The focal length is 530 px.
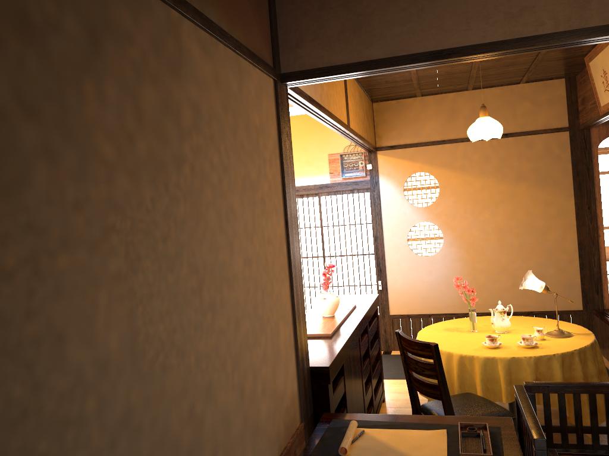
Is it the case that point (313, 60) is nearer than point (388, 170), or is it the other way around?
point (313, 60)

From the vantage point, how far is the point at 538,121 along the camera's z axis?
595 cm

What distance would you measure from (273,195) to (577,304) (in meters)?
4.83

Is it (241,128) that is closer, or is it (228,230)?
(228,230)

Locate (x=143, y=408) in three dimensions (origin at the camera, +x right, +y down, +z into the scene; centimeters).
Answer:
(-40, 49, 131)

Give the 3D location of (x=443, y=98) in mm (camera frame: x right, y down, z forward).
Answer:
(1641, -1349, 6201)

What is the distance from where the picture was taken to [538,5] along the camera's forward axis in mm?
2350

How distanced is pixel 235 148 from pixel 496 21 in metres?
1.35

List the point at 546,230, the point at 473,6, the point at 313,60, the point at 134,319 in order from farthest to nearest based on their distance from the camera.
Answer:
the point at 546,230 > the point at 313,60 > the point at 473,6 > the point at 134,319

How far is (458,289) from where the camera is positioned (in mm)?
4353

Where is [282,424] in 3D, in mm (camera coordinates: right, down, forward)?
(-98, 930, 2314)

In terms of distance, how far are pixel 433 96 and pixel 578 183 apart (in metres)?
1.88

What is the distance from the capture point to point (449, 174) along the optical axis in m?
6.21

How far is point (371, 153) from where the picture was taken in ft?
21.1

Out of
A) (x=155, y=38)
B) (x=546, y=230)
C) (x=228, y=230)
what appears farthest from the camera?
(x=546, y=230)

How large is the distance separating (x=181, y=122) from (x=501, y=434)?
1.82 metres

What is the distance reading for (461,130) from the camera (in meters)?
6.16

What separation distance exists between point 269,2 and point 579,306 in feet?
16.6

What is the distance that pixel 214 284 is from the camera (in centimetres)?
176

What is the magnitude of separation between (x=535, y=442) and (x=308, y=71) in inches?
73.4

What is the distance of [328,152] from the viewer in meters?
6.57

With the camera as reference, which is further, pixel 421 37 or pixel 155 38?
pixel 421 37

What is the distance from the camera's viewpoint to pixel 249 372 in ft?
6.55
